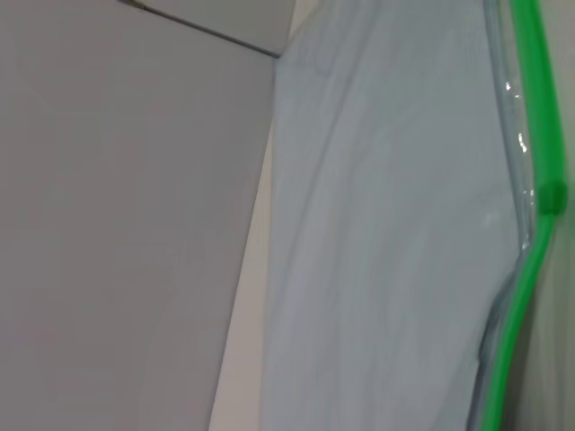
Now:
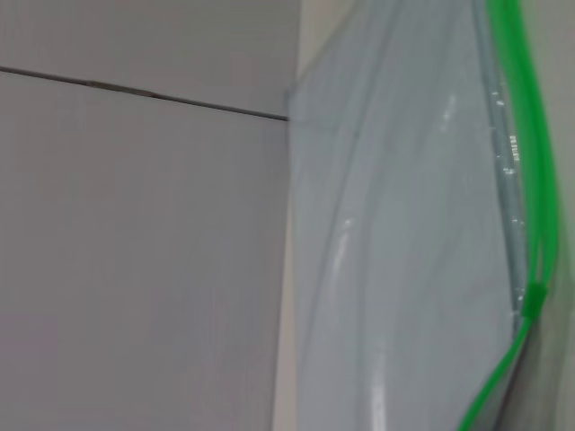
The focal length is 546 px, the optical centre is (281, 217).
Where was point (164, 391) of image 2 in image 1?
[123, 304]
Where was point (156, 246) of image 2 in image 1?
[132, 163]
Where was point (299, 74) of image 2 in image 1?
[297, 13]
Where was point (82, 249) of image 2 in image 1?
[57, 154]
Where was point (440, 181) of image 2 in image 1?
[415, 128]
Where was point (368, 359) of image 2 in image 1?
[322, 291]
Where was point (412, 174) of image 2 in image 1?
[390, 120]
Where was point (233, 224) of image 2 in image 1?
[211, 154]
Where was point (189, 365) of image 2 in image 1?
[150, 282]
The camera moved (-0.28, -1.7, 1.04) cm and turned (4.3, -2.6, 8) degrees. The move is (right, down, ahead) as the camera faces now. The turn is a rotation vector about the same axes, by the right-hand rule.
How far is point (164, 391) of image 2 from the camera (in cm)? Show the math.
Same point in image 1: (123, 304)
Lens distortion: small
With the camera's turn undone = (123, 304) rotated by (-4.3, 2.6, -8) degrees = (164, 365)
Shift in y = 365 − 391 = -26 px
Pixels from centre = 365 − 217 = 148 px
Depth = (focal length × move down − pixels from centre × move ahead) / shift = (546 × (-1.7) − 148 × 1.04) / (-26) = (-928.2 − 153.92) / (-26) = -1082.12 / (-26) = 41.6 cm
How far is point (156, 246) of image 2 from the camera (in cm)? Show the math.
Same point in image 1: (132, 163)
Lens distortion: small
With the camera's turn undone = (132, 163) rotated by (-4.3, 2.6, -8) degrees = (156, 224)
Shift in y = 224 − 246 = -22 px
Pixels from centre = 224 − 217 = 7 px
Depth = (focal length × move down − pixels from centre × move ahead) / shift = (546 × (-1.7) − 7 × 1.04) / (-22) = (-928.2 − 7.28) / (-22) = -935.48 / (-22) = 42.5 cm
